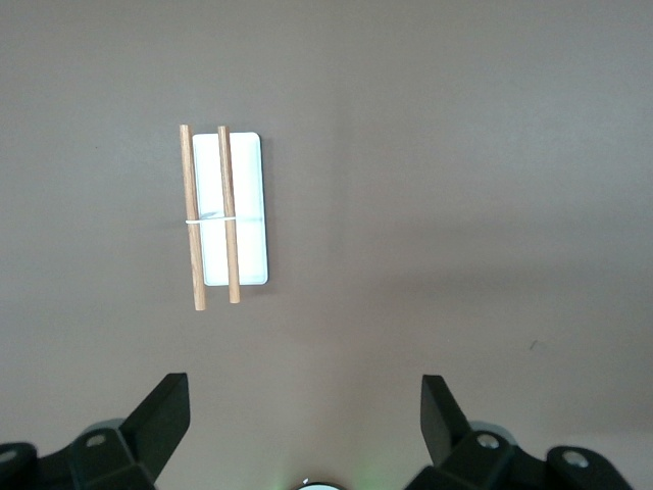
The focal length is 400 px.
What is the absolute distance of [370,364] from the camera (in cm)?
67.0

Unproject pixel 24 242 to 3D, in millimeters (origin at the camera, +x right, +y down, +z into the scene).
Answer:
(-498, -11, 641)

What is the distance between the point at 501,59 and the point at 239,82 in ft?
1.319

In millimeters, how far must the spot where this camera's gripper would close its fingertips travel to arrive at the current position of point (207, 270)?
485

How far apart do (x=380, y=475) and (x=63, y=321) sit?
608mm

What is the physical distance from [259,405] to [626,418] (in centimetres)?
63.8

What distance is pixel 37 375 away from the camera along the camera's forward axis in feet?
2.209

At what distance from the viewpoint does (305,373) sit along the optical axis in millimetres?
672

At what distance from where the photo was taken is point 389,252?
642 millimetres

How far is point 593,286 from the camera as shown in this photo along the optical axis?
649mm

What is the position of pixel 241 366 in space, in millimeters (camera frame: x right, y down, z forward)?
(-150, 200, 671)

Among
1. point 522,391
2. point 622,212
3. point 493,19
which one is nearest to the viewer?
point 493,19

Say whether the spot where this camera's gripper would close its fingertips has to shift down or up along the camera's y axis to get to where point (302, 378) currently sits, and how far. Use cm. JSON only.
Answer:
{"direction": "down", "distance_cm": 15.7}

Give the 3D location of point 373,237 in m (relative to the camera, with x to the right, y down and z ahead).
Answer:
(0.071, -0.019, 0.638)

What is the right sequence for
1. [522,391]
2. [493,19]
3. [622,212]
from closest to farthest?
[493,19]
[622,212]
[522,391]

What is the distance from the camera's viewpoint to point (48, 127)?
0.614 metres

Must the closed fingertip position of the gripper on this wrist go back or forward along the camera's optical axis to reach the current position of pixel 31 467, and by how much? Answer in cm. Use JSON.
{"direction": "back", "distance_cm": 6.2}

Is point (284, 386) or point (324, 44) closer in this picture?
point (324, 44)

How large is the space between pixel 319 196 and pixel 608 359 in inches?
22.12

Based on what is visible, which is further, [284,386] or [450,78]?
[284,386]

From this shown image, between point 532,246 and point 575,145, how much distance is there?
0.171 meters

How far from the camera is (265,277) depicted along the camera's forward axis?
0.640 metres

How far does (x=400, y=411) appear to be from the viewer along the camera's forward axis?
682 millimetres

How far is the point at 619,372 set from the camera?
2.199 feet

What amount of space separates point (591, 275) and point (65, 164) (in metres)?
0.869

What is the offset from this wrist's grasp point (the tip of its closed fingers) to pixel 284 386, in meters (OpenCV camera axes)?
(-0.068, 0.172, 0.512)
